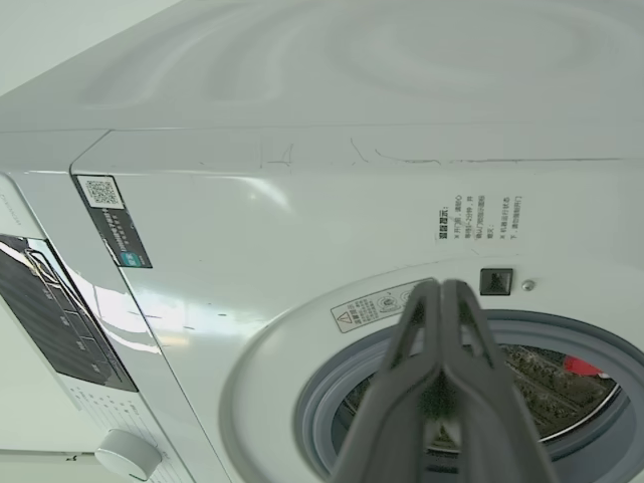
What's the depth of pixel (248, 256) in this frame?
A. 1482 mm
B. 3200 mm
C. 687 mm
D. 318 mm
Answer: D
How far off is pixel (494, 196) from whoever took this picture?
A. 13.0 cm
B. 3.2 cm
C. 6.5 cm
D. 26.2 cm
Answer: D
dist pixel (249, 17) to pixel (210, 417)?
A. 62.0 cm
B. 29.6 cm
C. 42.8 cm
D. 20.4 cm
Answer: C
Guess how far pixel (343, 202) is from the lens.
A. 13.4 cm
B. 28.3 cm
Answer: B
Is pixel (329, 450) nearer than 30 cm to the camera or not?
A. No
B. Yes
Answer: A
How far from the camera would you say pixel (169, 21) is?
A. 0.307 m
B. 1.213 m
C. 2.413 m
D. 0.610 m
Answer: D
